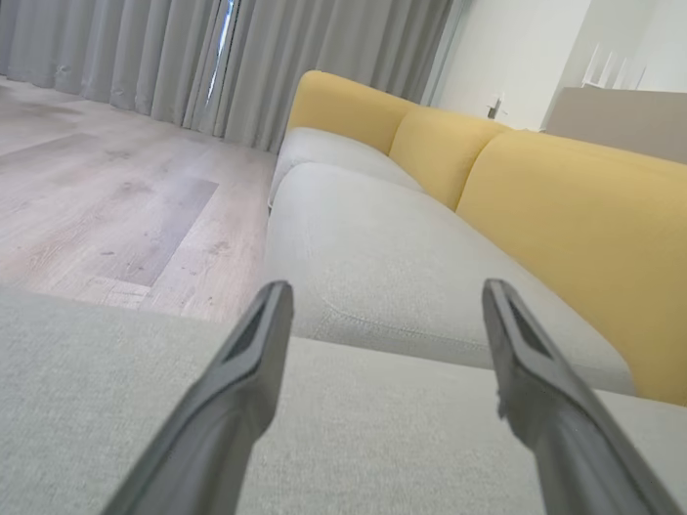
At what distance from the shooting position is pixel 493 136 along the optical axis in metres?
1.683

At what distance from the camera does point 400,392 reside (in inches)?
15.13

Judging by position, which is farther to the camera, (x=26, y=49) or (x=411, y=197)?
(x=26, y=49)

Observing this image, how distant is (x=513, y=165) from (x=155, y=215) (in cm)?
119.3

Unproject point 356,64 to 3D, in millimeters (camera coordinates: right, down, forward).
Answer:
(96, -1422, 3522)

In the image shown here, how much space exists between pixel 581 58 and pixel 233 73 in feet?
8.044

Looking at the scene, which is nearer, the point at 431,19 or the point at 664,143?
the point at 664,143

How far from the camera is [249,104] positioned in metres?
3.538

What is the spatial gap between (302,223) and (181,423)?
2.899 feet

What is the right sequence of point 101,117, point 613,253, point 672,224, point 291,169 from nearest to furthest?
1. point 672,224
2. point 613,253
3. point 291,169
4. point 101,117

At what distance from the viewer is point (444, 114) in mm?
2218

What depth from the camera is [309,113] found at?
9.126ft

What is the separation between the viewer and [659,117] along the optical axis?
1280mm

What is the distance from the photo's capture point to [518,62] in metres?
2.201

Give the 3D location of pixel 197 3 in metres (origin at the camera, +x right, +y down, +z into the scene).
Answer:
(-0.981, -1.720, 3.286)

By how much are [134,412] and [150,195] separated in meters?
1.738

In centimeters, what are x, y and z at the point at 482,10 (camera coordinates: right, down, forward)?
(84.7, -151.7, 284.5)

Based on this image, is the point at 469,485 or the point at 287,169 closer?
the point at 469,485

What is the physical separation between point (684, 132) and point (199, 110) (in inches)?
122.86

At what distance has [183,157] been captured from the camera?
2.646m

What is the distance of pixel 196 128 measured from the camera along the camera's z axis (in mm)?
3565

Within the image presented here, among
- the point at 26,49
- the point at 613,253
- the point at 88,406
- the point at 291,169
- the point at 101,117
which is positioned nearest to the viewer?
the point at 88,406

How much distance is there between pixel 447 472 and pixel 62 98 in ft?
11.799
